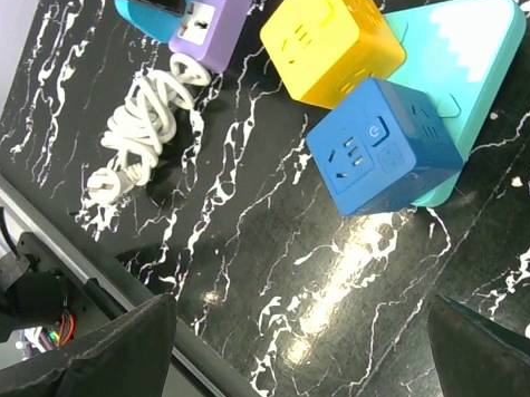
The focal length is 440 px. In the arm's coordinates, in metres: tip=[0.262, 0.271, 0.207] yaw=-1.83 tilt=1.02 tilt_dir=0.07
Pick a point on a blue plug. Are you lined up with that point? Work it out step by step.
Blue plug: at (382, 148)
Going straight down, the gripper lands at: (427, 288)
Gap right in the picture ~ 0.000 m
Gap up in the picture ~ 0.078 m
Picture right, in the arm's axes = (cos(yaw), sin(yaw)) = (cos(-1.83), sin(-1.83)) = (-0.256, -0.967)
Picture up, in the arm's axes = (-sin(yaw), cos(yaw)) = (0.967, -0.256)
Move = gap right * picture right + gap up * picture up = 0.000 * (-0.256, -0.967) + 0.078 * (0.967, -0.256) = (0.075, -0.020) m
Goal = tip + move = (0.262, 0.271) + (0.075, -0.020) = (0.337, 0.251) m
Length of the move = sqrt(0.075**2 + (-0.020)**2) = 0.078 m
Lined up (within 0.02 m)? 0.078 >= 0.02, so no
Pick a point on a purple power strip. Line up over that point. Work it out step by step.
Purple power strip: at (213, 20)
Going straight down, the gripper lands at: (427, 288)
Gap right in the picture ~ -0.164 m
Gap up in the picture ~ 0.229 m
Picture right, in the arm's axes = (cos(yaw), sin(yaw)) = (cos(-1.83), sin(-1.83)) = (-0.256, -0.967)
Picture up, in the arm's axes = (-sin(yaw), cos(yaw)) = (0.967, -0.256)
Move = gap right * picture right + gap up * picture up = -0.164 * (-0.256, -0.967) + 0.229 * (0.967, -0.256) = (0.263, 0.100) m
Goal = tip + move = (0.262, 0.271) + (0.263, 0.100) = (0.525, 0.371) m
Length of the move = sqrt(0.263**2 + 0.100**2) = 0.281 m
Lined up already (within 0.02 m)? 0.281 >= 0.02, so no
